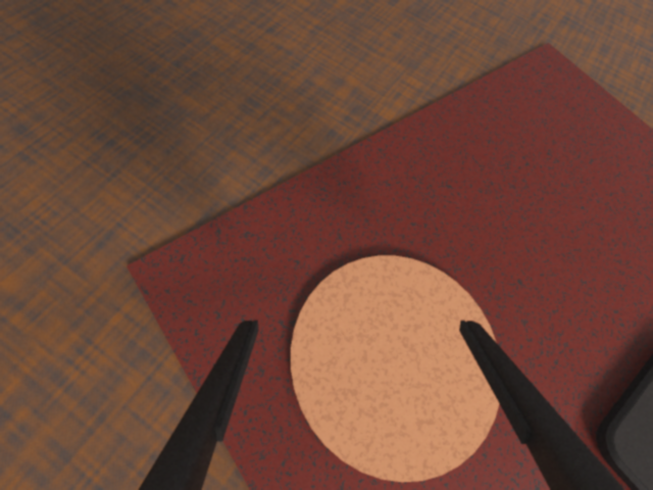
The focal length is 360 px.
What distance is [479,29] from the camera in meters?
0.260

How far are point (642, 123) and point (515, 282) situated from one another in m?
0.160

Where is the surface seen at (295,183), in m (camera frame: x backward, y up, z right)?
(-0.187, 0.032, -0.016)

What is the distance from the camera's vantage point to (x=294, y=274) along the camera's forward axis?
16.8cm

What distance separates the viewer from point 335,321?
15.7cm

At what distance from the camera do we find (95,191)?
0.176 meters

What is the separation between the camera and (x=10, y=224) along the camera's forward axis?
0.165m

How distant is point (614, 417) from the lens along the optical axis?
5.95 inches

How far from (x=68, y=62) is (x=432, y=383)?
0.259m

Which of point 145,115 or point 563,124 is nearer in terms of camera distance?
point 145,115

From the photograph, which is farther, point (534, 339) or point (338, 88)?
point (338, 88)

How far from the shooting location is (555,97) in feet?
0.773

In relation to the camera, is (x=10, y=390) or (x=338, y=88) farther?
(x=338, y=88)

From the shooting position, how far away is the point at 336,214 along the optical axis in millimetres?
183

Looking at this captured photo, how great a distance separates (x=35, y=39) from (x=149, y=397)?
21.8 centimetres

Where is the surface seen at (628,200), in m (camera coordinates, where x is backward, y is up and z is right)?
(-0.207, 0.026, 0.174)

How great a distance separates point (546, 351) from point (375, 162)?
12.5cm
